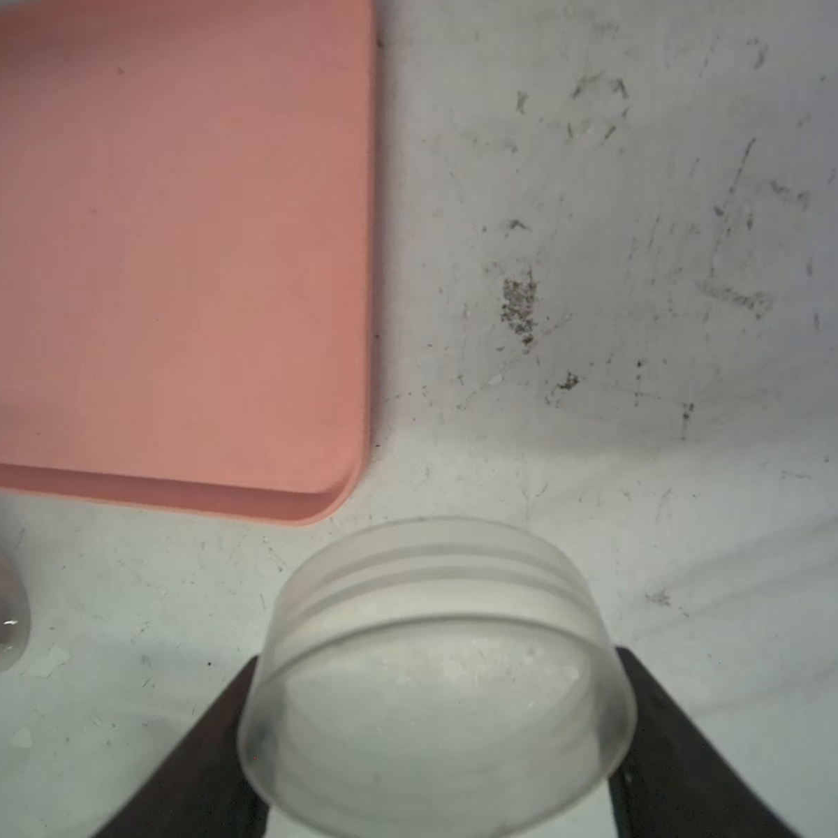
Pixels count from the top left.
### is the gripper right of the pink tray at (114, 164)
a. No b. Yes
b

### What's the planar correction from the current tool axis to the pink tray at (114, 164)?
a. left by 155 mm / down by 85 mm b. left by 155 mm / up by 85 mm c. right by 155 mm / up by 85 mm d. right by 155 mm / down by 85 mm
b

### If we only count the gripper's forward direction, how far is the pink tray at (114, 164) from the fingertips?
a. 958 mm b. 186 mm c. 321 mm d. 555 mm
b

